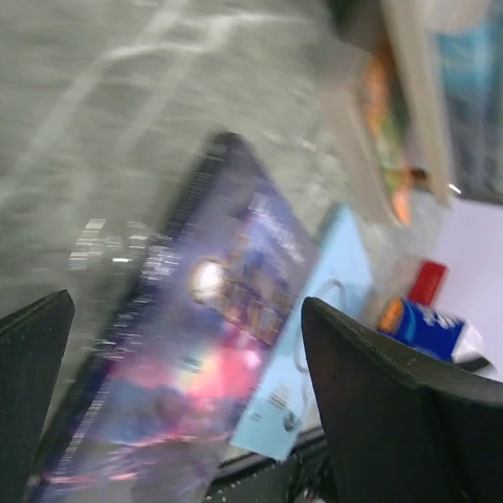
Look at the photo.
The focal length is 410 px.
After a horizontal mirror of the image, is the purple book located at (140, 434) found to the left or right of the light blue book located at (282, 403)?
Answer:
Right
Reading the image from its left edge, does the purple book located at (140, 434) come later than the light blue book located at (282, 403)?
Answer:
No
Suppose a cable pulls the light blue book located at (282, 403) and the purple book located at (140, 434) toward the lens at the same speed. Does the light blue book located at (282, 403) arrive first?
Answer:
No
